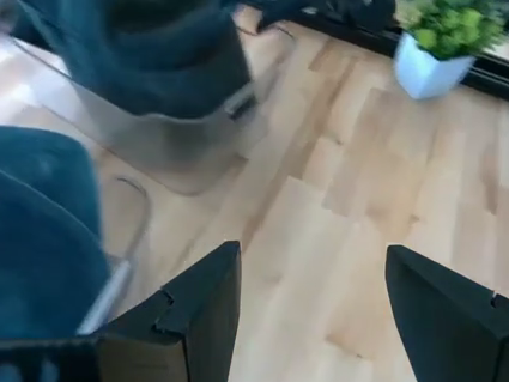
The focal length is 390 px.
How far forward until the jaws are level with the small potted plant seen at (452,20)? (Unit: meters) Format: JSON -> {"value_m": 0.372}
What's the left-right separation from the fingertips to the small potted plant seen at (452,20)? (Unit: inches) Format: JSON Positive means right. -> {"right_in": 6.9}
